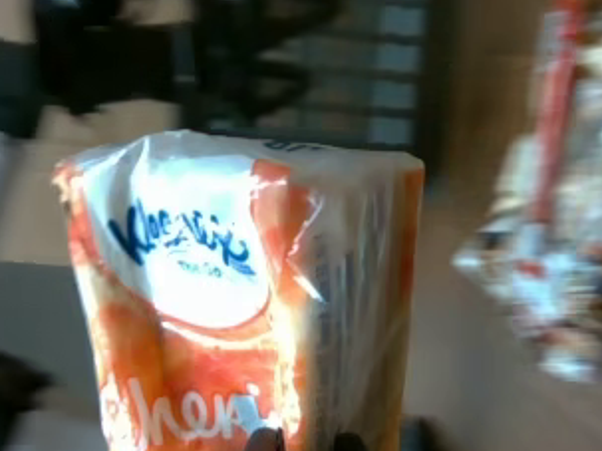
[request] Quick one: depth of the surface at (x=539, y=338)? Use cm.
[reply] Depth: 35 cm.
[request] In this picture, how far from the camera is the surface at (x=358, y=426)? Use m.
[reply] I'd estimate 0.09 m.
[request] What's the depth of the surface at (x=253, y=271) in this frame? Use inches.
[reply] Around 4 in.
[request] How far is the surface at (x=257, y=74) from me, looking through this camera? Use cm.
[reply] Looks like 50 cm.
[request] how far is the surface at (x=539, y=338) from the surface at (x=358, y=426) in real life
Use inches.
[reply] Roughly 11 in in a straight line.
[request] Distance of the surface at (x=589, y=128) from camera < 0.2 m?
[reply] no
